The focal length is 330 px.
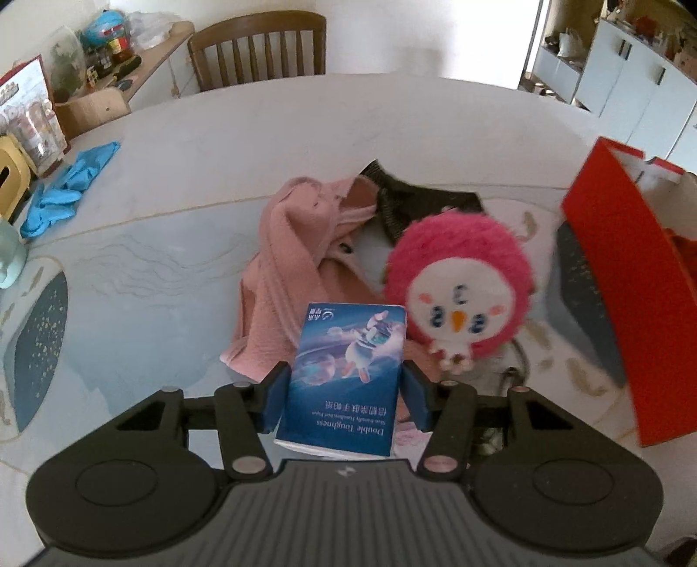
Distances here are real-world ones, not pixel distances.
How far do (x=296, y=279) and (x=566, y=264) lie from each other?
10.35 inches

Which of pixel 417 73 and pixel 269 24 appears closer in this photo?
pixel 269 24

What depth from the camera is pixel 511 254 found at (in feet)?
0.554

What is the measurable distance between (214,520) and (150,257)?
29.9cm

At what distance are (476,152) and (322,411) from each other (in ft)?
1.187

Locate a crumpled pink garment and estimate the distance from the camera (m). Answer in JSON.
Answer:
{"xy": [296, 262], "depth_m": 0.196}

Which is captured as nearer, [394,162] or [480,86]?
[394,162]

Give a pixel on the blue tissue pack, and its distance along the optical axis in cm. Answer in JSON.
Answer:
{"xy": [349, 375], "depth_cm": 13.4}

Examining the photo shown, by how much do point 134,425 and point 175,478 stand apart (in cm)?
3.3

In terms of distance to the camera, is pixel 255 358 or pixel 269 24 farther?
pixel 269 24

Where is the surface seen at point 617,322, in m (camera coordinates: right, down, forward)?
(0.259, 0.029, 0.226)

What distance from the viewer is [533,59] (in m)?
2.017

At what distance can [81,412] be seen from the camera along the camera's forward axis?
0.651 ft

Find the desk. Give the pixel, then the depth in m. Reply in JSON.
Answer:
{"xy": [183, 144], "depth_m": 0.372}

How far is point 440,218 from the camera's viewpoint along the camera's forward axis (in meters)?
0.191

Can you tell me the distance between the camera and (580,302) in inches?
9.77

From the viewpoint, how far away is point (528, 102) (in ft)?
1.471

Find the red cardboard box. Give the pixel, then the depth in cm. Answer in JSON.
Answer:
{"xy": [619, 279], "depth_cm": 22.3}

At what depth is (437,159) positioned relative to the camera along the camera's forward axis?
1.126 feet

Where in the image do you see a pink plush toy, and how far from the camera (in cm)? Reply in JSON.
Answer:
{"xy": [458, 292], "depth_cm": 17.8}

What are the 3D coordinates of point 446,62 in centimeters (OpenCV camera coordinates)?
(39.5, -88.5, 98.8)

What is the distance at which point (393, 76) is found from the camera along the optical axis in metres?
0.463
